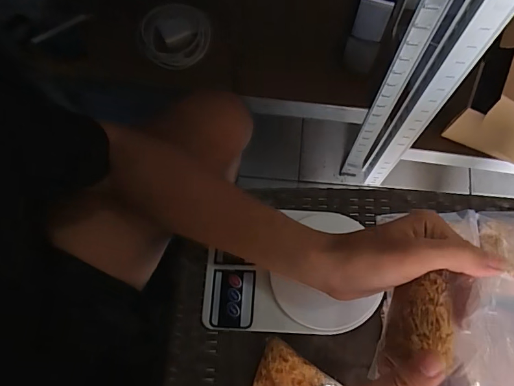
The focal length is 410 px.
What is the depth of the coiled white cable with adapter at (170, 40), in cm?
65.8
